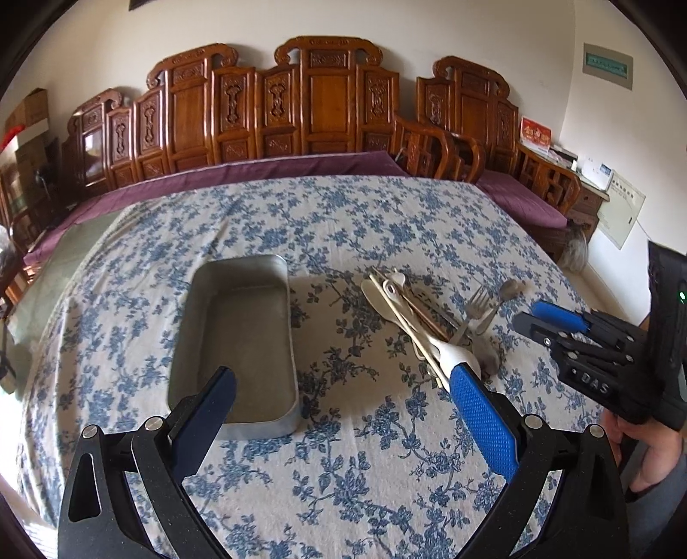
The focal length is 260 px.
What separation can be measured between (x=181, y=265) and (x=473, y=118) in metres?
1.539

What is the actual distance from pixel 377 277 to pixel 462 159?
30.93 inches

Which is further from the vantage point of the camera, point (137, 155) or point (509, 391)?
point (137, 155)

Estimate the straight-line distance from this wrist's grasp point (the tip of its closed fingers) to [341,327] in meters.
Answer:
0.184

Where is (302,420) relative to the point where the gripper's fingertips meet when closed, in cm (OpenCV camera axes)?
(-3.9, 8.8, 10.2)

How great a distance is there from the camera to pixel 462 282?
0.384m

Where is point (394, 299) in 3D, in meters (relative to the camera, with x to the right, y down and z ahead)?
(0.064, 0.009, 0.324)

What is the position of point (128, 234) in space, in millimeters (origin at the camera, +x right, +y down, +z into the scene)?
(-497, -134, 452)

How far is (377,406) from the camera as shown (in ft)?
0.812

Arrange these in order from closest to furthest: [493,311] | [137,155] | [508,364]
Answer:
[508,364] < [493,311] < [137,155]

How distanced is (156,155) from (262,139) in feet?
1.949

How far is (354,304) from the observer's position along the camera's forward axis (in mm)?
342

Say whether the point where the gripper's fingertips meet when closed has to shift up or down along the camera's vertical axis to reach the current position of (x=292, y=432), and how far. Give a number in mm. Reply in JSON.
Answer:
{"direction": "down", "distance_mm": 98}

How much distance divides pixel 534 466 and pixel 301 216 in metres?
0.506

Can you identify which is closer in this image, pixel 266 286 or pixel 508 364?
pixel 508 364

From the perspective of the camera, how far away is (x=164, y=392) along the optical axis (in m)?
0.232

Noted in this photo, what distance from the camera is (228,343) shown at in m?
0.287

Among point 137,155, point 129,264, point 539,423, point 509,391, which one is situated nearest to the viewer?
point 539,423

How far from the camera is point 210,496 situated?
16.5 centimetres

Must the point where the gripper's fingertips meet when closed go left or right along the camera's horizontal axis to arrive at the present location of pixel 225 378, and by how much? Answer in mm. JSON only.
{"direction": "left", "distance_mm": 51}

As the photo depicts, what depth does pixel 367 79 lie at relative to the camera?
38.13 inches

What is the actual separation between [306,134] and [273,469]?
128.6 centimetres

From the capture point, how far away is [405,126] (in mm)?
975

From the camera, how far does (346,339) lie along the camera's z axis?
0.303 m

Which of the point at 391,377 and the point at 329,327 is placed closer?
the point at 391,377

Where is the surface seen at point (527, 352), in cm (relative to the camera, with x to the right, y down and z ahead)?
(25.4, 8.2, 29.3)

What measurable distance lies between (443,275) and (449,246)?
0.288ft
